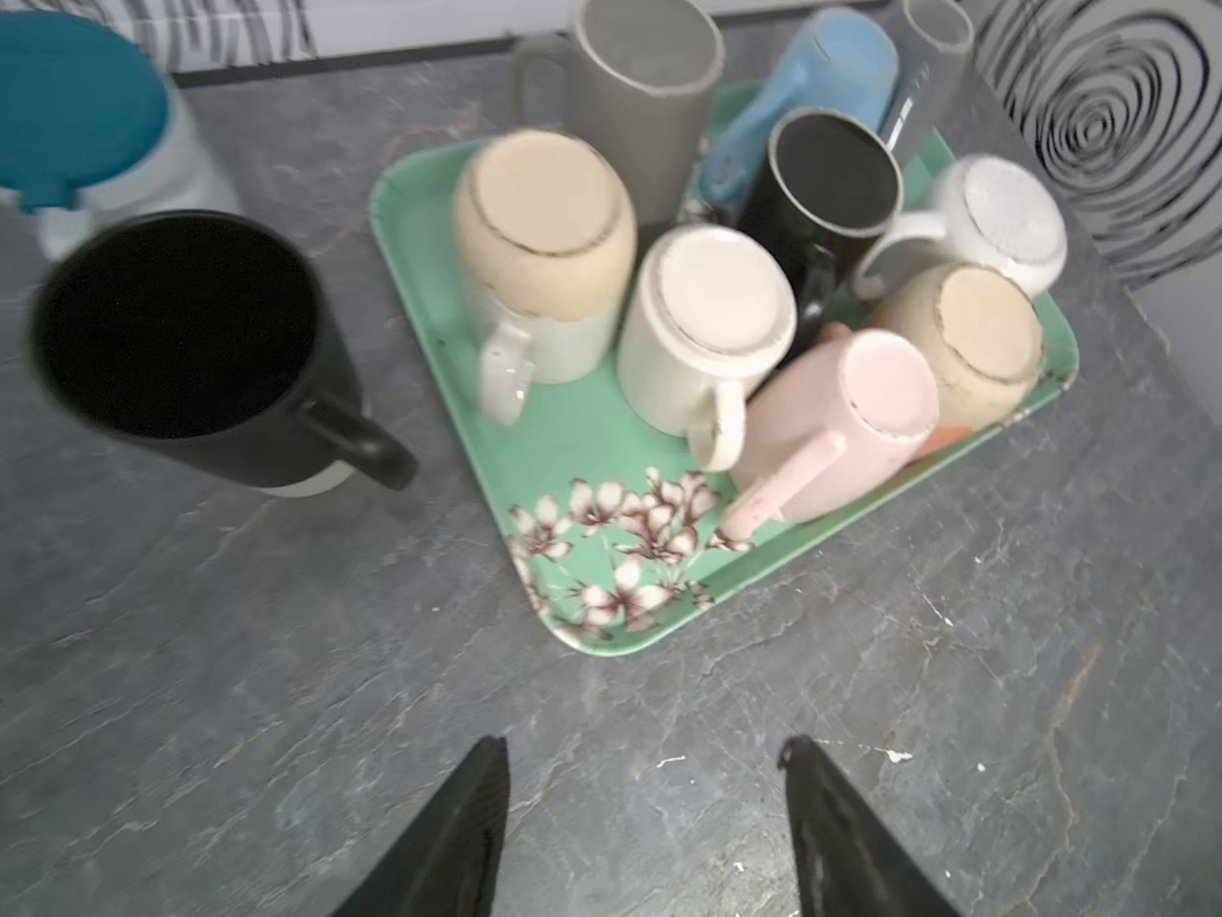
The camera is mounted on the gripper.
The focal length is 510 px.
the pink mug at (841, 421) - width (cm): 7.2
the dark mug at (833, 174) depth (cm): 27.4
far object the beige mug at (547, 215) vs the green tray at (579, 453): green tray
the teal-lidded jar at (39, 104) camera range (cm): 21.2
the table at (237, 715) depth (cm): 23.3
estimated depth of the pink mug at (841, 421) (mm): 230
